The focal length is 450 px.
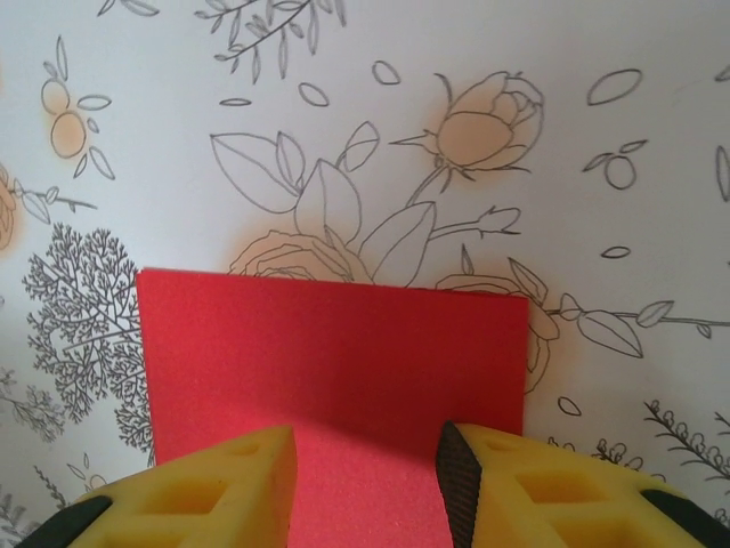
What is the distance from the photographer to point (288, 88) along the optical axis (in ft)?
0.302

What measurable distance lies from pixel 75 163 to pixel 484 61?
0.343ft

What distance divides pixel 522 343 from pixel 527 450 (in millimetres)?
19

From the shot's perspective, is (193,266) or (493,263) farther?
(193,266)

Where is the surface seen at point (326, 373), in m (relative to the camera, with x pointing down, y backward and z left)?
(0.022, -0.099, 0.009)

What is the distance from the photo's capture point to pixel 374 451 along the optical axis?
0.099 metres

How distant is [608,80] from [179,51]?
0.088 meters

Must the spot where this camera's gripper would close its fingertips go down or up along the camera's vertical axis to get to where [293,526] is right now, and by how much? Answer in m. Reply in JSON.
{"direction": "down", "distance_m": 0.028}

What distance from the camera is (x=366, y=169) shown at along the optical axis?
89 millimetres

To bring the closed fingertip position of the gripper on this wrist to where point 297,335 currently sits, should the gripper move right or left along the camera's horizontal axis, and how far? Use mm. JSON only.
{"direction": "left", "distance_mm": 17}

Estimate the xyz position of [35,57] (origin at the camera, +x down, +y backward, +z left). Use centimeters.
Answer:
(-5.6, -11.4, 8.6)

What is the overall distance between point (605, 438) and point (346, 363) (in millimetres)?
52

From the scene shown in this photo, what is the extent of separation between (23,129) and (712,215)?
0.526ft

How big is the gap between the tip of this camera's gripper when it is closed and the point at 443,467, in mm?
16

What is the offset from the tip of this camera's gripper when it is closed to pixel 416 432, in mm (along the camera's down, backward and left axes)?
(-2, -1, -9)

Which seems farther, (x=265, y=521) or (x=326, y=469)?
(x=326, y=469)

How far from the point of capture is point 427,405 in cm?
9.3

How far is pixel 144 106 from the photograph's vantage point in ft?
0.346

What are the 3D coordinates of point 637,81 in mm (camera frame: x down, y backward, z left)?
(-31, -72, -44)

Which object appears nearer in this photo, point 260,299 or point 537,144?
point 537,144

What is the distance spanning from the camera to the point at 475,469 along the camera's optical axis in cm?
7.4

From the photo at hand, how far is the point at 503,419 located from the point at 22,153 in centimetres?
14.1

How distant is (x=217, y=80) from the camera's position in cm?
9.7

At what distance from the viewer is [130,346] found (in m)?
0.120

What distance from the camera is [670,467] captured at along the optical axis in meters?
0.079
